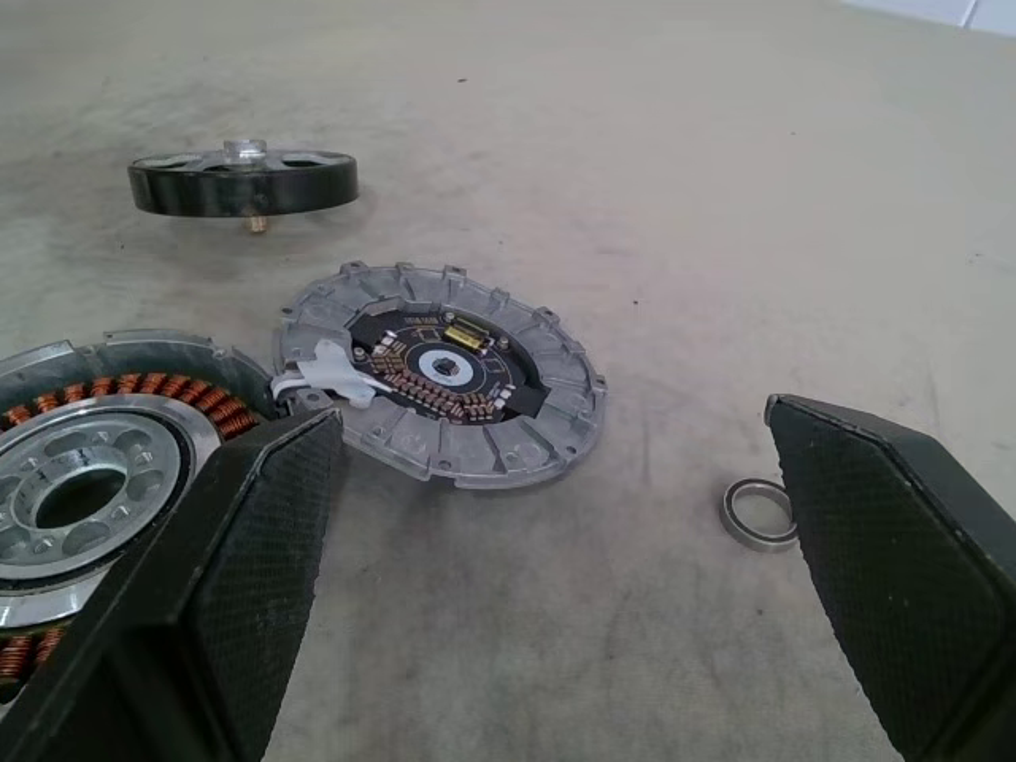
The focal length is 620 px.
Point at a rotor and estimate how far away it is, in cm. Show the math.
Pixel: (245, 180)
Edge pixels: (130, 186), (357, 186)
Apparent size = 357 - 130 = 227 px
Physical size ≈ 7.6 cm
Distance from the camera = focal length × physical size / apparent size = 620 × 7.6 / 227 = 20.8 cm
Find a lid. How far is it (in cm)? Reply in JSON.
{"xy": [443, 391], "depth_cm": 15.3}
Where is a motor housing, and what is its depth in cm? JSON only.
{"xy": [96, 478], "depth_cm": 13.4}
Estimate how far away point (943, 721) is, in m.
0.06
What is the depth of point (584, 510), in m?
0.15
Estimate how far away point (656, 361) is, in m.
0.19
